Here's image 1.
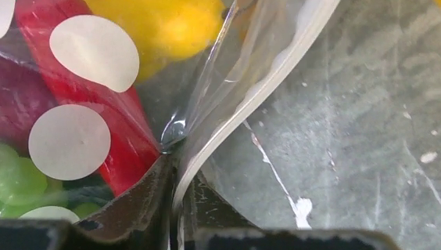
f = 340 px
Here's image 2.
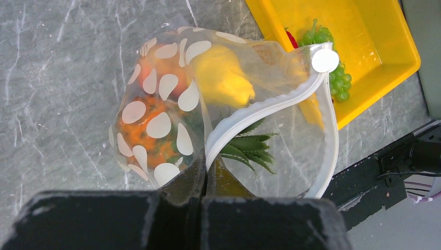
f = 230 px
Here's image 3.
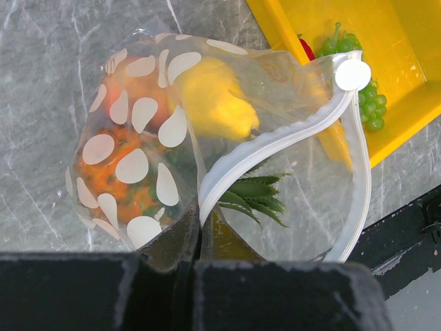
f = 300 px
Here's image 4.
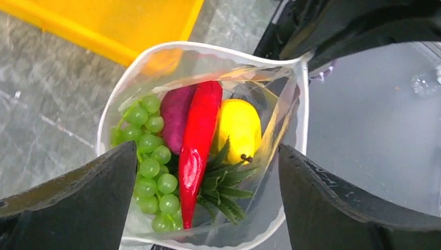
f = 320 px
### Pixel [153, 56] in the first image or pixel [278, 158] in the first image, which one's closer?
pixel [153, 56] in the first image

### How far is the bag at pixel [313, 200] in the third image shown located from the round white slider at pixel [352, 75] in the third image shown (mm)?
281 mm

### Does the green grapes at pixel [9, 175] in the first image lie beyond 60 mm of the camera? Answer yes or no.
yes

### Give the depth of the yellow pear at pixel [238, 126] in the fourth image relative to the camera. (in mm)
319 mm

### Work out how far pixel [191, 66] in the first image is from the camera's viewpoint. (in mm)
152 mm

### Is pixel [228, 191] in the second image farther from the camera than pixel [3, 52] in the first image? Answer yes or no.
no

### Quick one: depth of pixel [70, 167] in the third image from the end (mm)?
308 mm

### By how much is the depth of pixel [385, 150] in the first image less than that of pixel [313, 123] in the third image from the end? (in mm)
211 mm

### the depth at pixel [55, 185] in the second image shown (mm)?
303 mm

